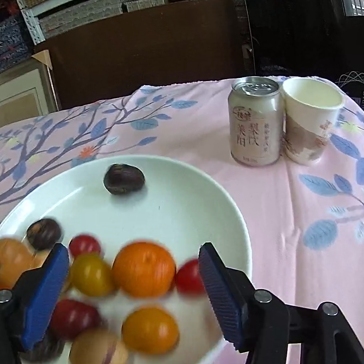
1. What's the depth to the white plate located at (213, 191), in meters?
Approx. 0.226 meters
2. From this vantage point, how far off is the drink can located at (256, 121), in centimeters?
Approx. 24.3 centimeters
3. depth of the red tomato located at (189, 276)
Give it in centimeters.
Approx. 16.9 centimeters
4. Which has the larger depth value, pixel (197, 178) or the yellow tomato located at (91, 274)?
Pixel (197, 178)
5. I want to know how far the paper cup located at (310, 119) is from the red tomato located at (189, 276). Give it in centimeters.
Approx. 18.9 centimeters
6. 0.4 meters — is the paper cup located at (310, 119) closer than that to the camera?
Yes
